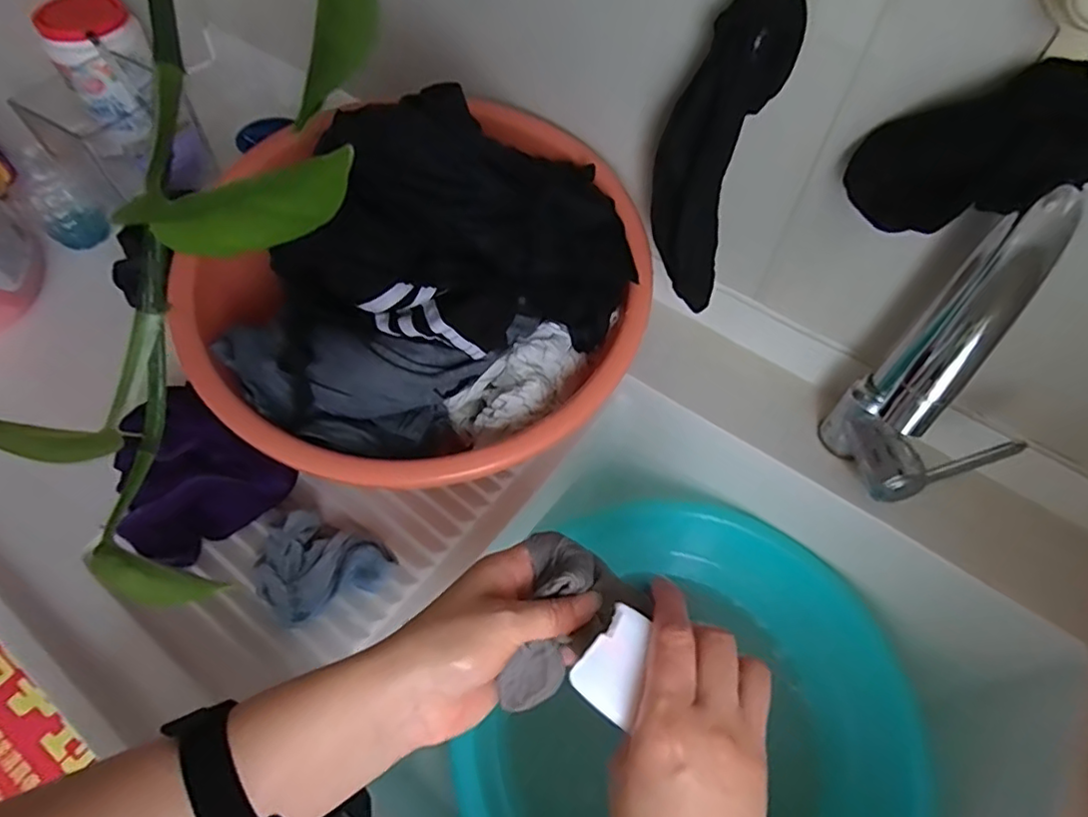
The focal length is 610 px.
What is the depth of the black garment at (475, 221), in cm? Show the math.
Opposite edges: (316, 144), (637, 282)
Real size ≈ 25.8 cm
Apparent size = √((637 − 316)² + (282 − 144)²) = 349 px
Depth = focal length × real size ÷ apparent size = 610 × 25.8 ÷ 349 = 45.1 cm
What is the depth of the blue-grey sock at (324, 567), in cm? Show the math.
Opposite edges: (253, 565), (397, 565)
Real size ≈ 10.8 cm
Apparent size = 397 − 253 = 144 px
Depth = focal length × real size ÷ apparent size = 610 × 10.8 ÷ 144 = 45.8 cm
